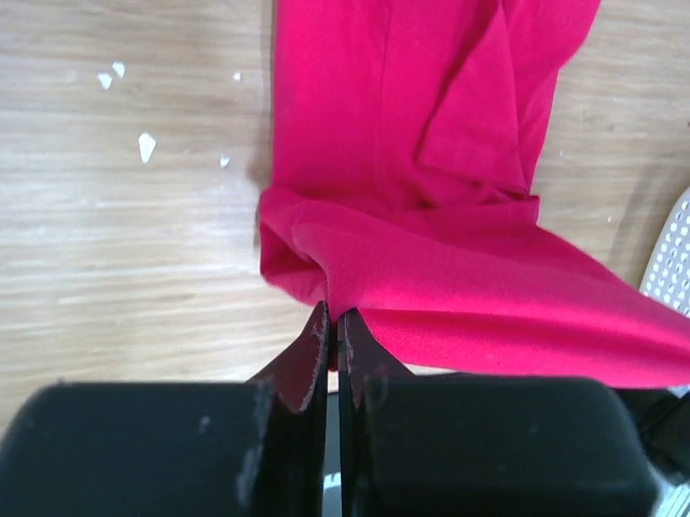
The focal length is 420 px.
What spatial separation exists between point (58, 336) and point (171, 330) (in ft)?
0.245

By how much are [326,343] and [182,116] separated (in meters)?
0.210

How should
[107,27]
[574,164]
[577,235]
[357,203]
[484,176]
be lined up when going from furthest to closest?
[577,235], [574,164], [484,176], [357,203], [107,27]

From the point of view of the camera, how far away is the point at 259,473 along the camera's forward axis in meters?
0.032

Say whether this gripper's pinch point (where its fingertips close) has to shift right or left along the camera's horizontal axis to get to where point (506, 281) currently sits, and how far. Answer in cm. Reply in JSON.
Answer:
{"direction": "right", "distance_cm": 7.2}

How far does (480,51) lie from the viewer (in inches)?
10.97

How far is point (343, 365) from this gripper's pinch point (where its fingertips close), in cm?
5.5

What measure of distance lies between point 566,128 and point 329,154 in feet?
0.676

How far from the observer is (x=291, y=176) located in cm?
28.3

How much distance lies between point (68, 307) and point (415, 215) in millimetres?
252

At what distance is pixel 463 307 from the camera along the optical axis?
17.1cm

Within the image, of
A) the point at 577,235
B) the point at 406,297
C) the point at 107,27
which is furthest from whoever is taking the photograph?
the point at 577,235

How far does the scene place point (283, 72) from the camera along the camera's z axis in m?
0.257

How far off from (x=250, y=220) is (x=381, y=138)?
0.355ft

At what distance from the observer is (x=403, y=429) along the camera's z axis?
32mm

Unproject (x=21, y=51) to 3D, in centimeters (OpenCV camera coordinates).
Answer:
(-17.3, -11.2, 22.3)

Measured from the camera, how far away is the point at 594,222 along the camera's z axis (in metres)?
0.401

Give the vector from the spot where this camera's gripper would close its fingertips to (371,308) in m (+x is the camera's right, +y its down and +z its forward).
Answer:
(0.013, -0.001, 0.007)

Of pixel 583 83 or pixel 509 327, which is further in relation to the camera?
pixel 583 83

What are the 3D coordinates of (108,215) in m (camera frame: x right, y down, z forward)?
(-0.153, -0.029, 0.271)

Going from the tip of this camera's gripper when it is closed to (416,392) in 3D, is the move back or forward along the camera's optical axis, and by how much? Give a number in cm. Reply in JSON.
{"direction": "back", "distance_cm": 11.6}

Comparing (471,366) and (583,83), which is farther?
(583,83)

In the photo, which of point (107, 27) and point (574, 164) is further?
point (574, 164)

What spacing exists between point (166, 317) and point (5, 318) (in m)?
0.100

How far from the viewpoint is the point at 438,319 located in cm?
17.1

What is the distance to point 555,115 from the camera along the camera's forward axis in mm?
338

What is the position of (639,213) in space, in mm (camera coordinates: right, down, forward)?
(290, -47, 414)
